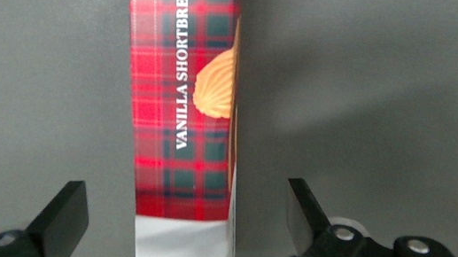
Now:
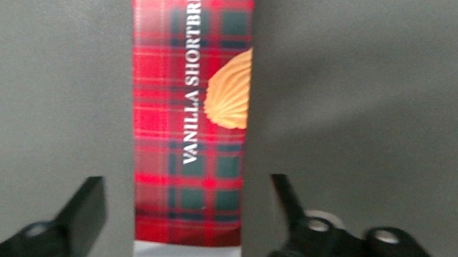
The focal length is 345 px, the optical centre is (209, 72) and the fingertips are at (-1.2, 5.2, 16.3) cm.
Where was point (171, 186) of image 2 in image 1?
[166, 168]
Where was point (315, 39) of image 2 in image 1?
[307, 35]
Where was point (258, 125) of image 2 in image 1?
[254, 117]
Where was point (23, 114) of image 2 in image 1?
[40, 108]
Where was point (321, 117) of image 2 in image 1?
[315, 109]
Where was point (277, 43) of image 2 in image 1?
[271, 40]
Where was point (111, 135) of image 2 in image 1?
[119, 126]
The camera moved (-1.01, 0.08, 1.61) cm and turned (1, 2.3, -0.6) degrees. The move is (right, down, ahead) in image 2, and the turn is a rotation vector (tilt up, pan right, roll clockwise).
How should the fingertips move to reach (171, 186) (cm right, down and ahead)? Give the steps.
Same point in image 1: (166, 168)
Lens distortion: small
Without the rotation = (166, 168) rotated by (-1, -2.3, 0.6) degrees = (151, 175)
Parallax in x = 151 - 171 = -20 px
Pixels from centre = 151 - 209 = -58 px
Depth = (focal length · move right - pixels from centre · move ahead) / parallax = (345 · (-1.01) - (-58) · 1.61) / (-20) = (-348.45 - (-93.38)) / (-20) = -255.07 / (-20) = 12.8 cm
Right of the camera = (x - centre x) · depth / focal length = (171 - 209) · 12.8 / 345 = -1.4 cm
Down from the camera = (y - centre y) · depth / focal length = (186 - 72) · 12.8 / 345 = 4.2 cm
Offset = (right, down, depth) - fingertips = (-1.4, 4.2, 12.8) - (-1.2, 5.2, 16.3) = (-0.2, -1.0, -3.5) cm
Between the fingers? maybe
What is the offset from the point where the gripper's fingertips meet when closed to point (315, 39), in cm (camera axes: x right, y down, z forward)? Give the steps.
Same point in image 1: (307, 35)
Lens distortion: small
Without the rotation = (307, 35) rotated by (-1, -2.3, 0.6) degrees = (292, 42)
Parallax in x = 292 - 315 = -23 px
Pixels from centre = 292 - 209 = 83 px
Depth = (focal length · move right - pixels from centre · move ahead) / parallax = (345 · (-1.01) - 83 · 1.61) / (-23) = (-348.45 - 133.63) / (-23) = -482.08 / (-23) = 21.0 cm
Right of the camera = (x - centre x) · depth / focal length = (315 - 209) · 21.0 / 345 = 6.5 cm
Down from the camera = (y - centre y) · depth / focal length = (39 - 72) · 21.0 / 345 = -2.0 cm
Offset = (right, down, depth) - fingertips = (6.5, -2.0, 21.0) - (-1.2, 5.2, 16.3) = (7.7, -7.2, 4.7) cm
Between the fingers? no
